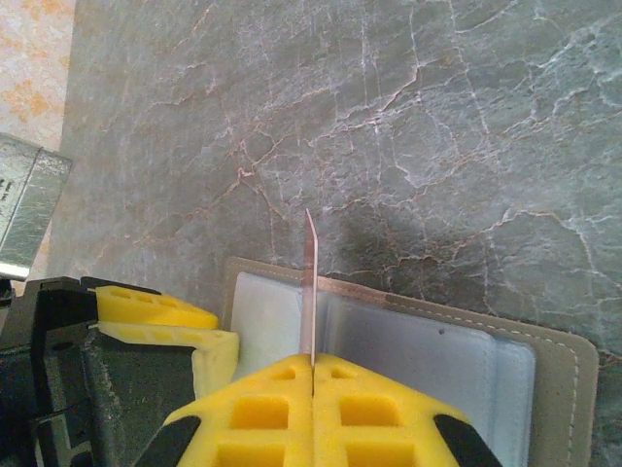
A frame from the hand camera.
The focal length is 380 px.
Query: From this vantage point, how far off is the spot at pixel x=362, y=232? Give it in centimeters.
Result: 14.3 cm.
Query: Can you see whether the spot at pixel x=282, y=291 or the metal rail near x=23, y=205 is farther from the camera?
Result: The spot at pixel x=282, y=291.
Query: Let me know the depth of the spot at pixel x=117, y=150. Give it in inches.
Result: 13.6 in.
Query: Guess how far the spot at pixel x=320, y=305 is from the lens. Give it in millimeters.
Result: 153 mm.
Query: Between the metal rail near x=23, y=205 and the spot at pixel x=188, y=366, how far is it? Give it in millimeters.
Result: 77 mm.
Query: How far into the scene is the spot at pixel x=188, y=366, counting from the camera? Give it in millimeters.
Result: 141 mm.
